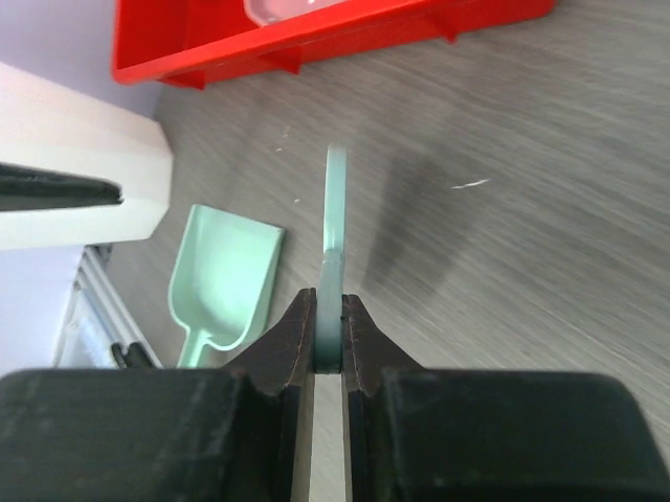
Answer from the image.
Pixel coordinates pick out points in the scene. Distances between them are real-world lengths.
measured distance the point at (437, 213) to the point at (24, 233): 402 mm.
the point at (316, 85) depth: 357 mm.
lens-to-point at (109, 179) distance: 437 mm.
